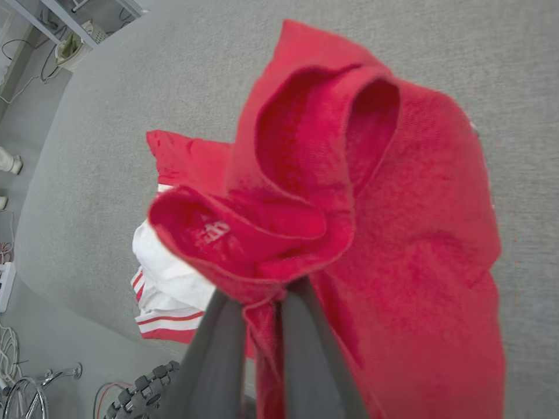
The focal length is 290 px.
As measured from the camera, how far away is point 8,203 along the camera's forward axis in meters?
1.664

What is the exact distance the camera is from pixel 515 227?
15.8 cm

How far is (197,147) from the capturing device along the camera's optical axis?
25.1 cm

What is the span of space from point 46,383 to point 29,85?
2359 millimetres

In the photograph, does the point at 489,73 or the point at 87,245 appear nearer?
the point at 489,73

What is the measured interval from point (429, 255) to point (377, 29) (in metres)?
0.187

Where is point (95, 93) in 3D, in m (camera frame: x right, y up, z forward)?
(-0.312, 0.198, 0.453)

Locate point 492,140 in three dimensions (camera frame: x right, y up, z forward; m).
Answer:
(0.120, 0.039, 0.170)

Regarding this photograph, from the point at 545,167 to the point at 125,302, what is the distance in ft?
1.179

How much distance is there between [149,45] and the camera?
1.327ft

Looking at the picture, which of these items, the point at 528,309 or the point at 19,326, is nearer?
the point at 528,309

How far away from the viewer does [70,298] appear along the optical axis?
35.5 centimetres

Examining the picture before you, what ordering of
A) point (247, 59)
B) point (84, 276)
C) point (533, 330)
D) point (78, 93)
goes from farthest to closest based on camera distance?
point (78, 93) > point (84, 276) > point (247, 59) > point (533, 330)

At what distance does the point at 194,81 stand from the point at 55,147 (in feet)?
1.176

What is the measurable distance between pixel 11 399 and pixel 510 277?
1.791 m

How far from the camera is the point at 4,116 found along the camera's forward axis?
225.3cm

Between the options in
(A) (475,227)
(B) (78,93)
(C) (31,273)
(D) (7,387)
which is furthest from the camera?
(D) (7,387)

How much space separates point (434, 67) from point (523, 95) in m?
0.053

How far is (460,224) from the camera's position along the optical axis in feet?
0.391

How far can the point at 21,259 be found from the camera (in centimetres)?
44.6

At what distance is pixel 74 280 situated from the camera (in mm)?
353

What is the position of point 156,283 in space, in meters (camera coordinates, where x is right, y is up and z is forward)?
(-0.111, -0.066, 0.247)

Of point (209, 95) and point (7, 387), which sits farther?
point (7, 387)
